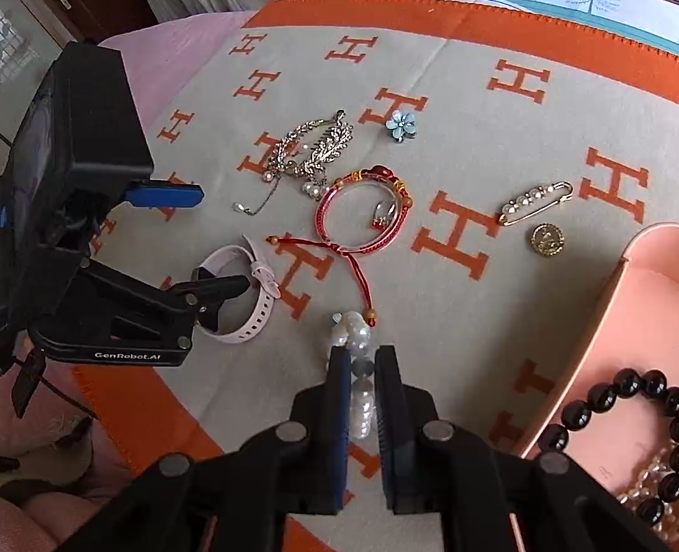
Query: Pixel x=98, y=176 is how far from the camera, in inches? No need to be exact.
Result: ~4 inches
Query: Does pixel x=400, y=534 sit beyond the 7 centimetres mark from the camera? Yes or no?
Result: yes
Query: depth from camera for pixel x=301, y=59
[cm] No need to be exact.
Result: ~35 centimetres
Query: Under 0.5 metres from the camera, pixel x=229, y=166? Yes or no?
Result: yes
